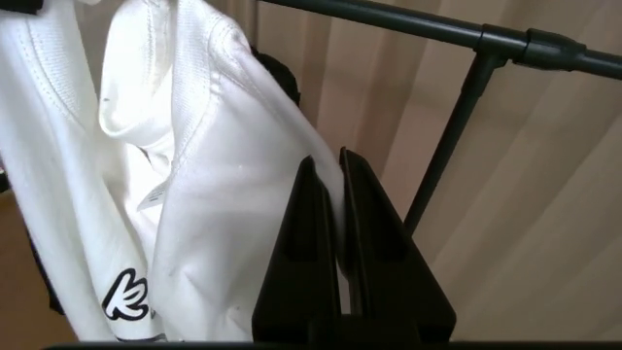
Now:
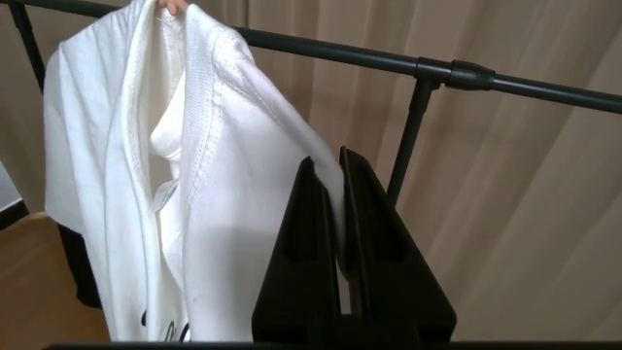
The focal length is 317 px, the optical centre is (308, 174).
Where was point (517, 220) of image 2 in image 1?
[545, 219]
